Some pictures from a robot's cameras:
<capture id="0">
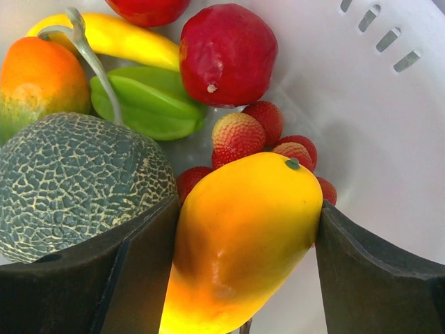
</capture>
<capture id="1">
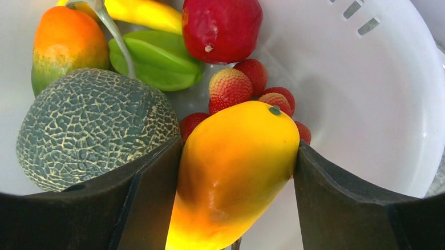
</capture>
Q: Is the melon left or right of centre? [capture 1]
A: left
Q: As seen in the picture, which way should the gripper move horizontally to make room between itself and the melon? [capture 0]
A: right
